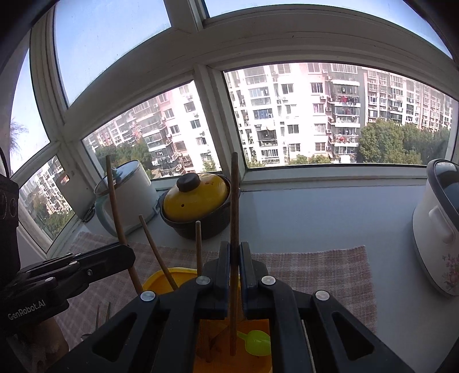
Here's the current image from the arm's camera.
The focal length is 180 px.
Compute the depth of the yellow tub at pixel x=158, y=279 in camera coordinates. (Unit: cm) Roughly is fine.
About 16 cm

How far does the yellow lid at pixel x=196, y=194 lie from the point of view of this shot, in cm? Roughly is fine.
About 34 cm

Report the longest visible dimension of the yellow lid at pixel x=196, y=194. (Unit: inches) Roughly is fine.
About 6 in

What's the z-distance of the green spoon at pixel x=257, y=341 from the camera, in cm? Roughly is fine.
About 11 cm

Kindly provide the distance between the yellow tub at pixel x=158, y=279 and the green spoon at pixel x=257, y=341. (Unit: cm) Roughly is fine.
About 12 cm

